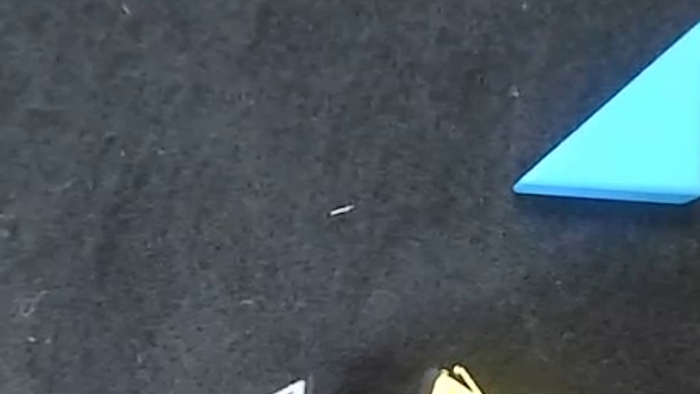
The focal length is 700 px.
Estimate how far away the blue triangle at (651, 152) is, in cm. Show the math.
Real size: about 2.4 cm
Opposite edges: (607, 101), (694, 201)
Size in pixels = sqrt((694 - 607)^2 + (201 - 101)^2) = 133 px
Distance from the camera = focal length * real size / size in pixels = 700 * 2.4 / 133 = 12.6 cm
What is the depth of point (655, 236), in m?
0.138
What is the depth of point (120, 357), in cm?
13.4
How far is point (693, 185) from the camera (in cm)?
12.9
